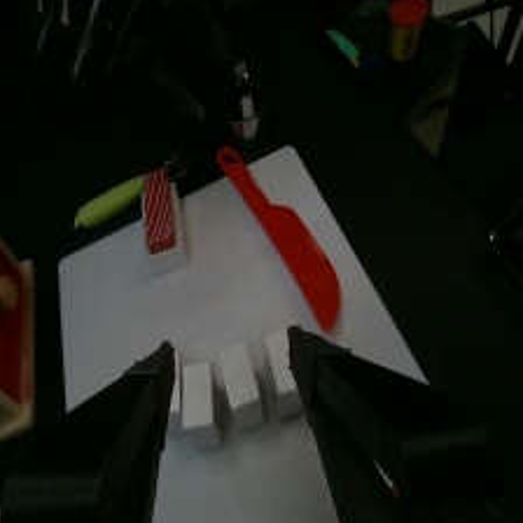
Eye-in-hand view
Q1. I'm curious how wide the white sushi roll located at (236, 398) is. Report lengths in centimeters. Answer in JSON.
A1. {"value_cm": 2.0}

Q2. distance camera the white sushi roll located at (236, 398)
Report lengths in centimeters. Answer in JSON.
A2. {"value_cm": 25.0}

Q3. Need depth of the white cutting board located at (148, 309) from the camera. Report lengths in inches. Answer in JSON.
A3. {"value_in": 13.5}

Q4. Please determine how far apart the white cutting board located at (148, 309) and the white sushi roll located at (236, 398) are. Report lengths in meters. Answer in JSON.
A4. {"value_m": 0.129}

